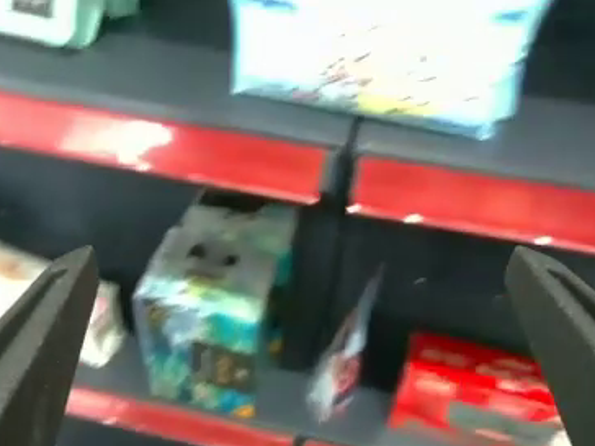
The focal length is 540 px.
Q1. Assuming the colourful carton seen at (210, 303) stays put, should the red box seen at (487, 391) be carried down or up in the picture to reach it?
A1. Up.

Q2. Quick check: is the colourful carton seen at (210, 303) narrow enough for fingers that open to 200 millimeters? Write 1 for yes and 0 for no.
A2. 1

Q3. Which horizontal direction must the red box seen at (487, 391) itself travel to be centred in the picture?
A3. Left.

